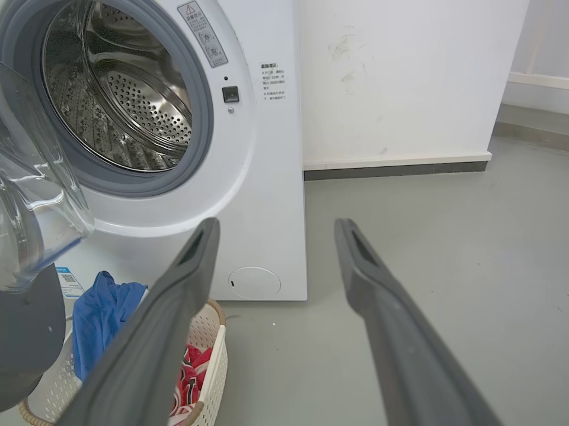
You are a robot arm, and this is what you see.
Q: Does the point at (328, 132) fall at a range of less than 60cm from the camera? Write 1 for yes and 0 for no.
A: 0
Q: Does the point at (220, 393) fall at a range of less than 80cm from the camera? Write 1 for yes and 0 for no.
A: 1
Q: Does the point at (188, 176) fall at a range of less than 67cm from the camera? Write 1 for yes and 0 for no.
A: 1
Q: Does the point at (296, 214) fall at a range of less than 100cm from the camera? Write 1 for yes and 0 for no.
A: 1
Q: Does the point at (451, 186) fall at a range of less than 50cm from the camera? Write 1 for yes and 0 for no.
A: 0
Q: Does the point at (262, 238) fall at a range of less than 100cm from the camera? Write 1 for yes and 0 for no.
A: 1
